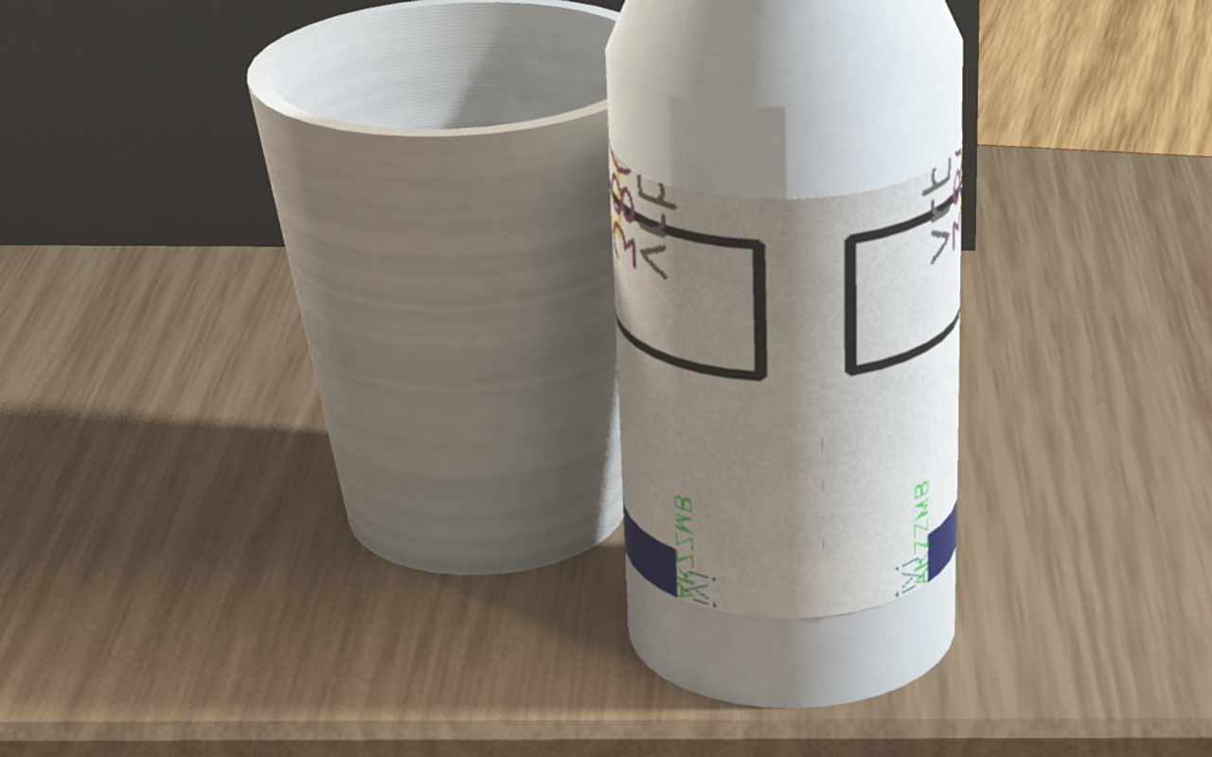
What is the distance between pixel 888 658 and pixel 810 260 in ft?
0.215

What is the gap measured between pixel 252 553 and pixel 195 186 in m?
0.134

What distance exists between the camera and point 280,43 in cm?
46.9

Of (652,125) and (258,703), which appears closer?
(652,125)

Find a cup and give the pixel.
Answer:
(455, 271)

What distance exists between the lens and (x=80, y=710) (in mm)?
437

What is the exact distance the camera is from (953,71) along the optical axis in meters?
0.404

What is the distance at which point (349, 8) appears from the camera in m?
0.574

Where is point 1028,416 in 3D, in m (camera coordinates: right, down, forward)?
(0.073, 0.007, 0.514)

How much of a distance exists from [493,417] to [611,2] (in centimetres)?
13.9

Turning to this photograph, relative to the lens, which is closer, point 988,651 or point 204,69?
point 988,651

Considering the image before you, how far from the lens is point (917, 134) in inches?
15.74

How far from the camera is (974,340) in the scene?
544 mm

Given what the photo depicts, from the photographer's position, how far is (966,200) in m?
0.577

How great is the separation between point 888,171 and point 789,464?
44mm

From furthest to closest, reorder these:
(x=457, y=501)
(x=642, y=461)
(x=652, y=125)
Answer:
(x=457, y=501)
(x=642, y=461)
(x=652, y=125)

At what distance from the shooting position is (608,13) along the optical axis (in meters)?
0.476

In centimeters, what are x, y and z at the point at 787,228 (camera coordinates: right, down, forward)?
(2.4, -2.0, 39.8)
